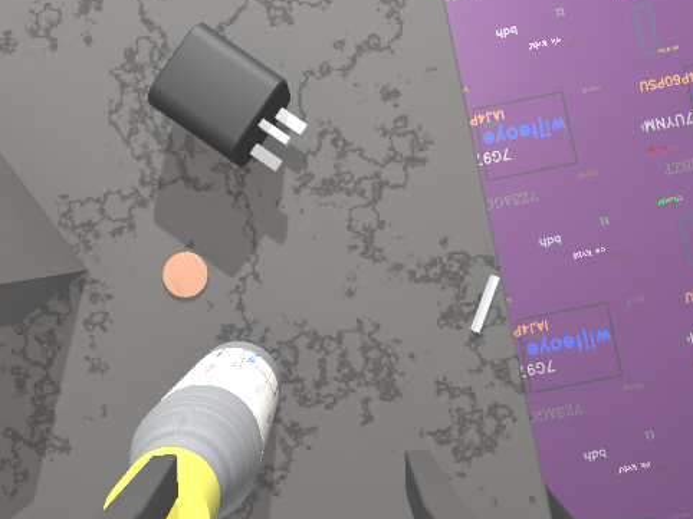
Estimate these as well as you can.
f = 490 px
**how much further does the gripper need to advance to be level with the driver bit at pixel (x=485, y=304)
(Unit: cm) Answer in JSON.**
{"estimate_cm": 12.4}

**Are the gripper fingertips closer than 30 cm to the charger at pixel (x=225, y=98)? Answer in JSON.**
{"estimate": true}

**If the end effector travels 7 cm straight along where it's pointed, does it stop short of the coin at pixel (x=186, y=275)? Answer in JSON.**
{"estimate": true}

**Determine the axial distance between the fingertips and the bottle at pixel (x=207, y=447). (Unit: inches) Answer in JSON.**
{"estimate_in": 1.1}

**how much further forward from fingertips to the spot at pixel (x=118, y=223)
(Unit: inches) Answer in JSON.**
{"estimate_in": 5.2}

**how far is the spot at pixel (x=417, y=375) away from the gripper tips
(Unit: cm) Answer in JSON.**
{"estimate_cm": 14.1}

